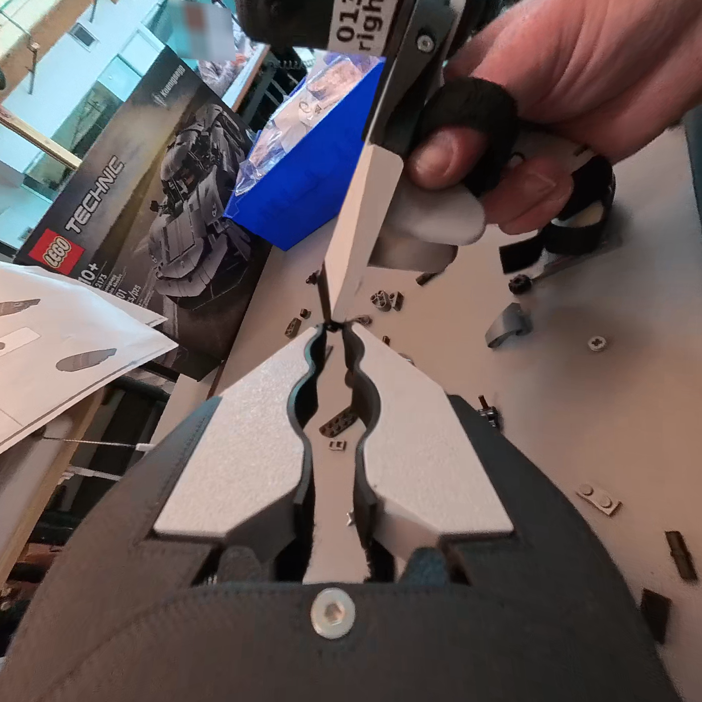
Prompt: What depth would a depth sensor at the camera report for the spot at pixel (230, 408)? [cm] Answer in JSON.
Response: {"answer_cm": 8.9}

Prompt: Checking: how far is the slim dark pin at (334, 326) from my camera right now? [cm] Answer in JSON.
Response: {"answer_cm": 14.4}

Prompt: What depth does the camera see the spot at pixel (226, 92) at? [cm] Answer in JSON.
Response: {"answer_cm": 234.3}

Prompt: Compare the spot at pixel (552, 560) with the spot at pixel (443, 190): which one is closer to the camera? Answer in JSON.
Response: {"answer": "spot at pixel (552, 560)"}

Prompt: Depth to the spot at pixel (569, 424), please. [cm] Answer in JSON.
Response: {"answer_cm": 18.9}

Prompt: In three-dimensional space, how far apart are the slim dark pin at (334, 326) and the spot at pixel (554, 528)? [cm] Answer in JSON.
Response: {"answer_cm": 10.0}

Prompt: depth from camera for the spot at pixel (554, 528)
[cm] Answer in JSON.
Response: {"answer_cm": 6.4}

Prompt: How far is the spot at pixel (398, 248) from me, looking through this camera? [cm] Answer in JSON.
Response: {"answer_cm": 17.6}

